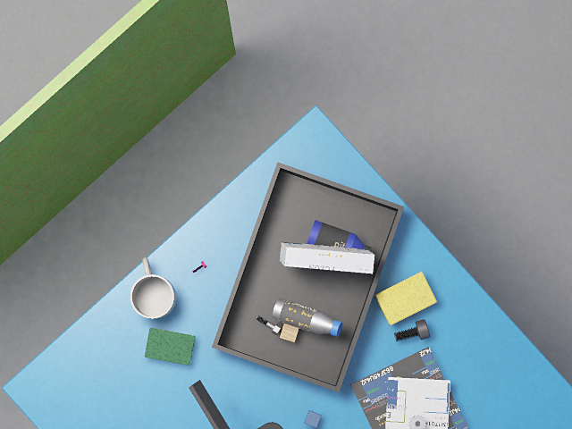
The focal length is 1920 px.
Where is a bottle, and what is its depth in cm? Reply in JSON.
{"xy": [306, 318], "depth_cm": 370.7}
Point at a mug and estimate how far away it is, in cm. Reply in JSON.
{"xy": [153, 294], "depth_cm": 377.9}
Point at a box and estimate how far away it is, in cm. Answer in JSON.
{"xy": [326, 257], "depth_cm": 363.5}
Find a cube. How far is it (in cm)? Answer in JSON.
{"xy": [289, 332], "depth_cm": 374.6}
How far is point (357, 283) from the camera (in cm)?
378.2
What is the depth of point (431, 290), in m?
3.749
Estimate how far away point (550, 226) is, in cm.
459.6
